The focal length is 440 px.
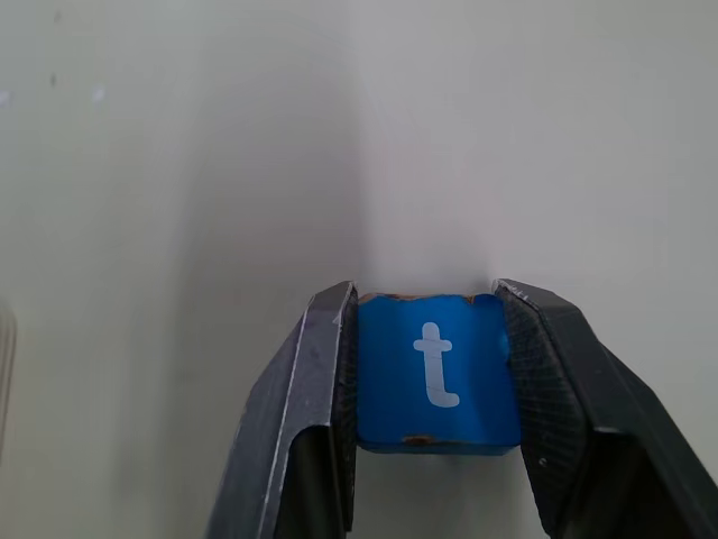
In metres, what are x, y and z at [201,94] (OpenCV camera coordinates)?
(-0.047, -0.054, 0.136)

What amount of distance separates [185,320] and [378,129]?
7.5 cm

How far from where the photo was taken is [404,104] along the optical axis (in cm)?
13.2

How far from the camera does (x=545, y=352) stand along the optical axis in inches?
2.85

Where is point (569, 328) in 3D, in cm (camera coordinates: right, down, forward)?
(3.6, 1.0, 7.3)

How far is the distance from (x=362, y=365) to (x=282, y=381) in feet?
0.097

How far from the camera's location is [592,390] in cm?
6.3

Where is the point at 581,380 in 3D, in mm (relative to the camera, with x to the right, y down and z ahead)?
(33, 16, 64)

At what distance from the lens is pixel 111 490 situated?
9.7cm

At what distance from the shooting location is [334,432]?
6.3 centimetres

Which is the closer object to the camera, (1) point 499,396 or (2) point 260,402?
(2) point 260,402

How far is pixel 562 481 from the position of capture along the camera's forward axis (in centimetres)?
6.5

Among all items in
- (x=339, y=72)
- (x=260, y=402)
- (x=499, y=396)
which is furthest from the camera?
(x=339, y=72)

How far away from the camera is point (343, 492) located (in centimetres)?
7.1

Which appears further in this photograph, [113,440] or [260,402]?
[113,440]

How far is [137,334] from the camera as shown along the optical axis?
111 mm

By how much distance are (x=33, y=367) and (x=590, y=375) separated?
0.121 meters

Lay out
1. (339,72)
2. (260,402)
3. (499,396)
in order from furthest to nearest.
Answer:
1. (339,72)
2. (499,396)
3. (260,402)

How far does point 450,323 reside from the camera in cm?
9.8

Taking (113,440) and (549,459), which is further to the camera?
(113,440)

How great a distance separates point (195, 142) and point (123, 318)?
0.055 meters

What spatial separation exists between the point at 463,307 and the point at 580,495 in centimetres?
4.5

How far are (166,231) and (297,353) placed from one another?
0.069m
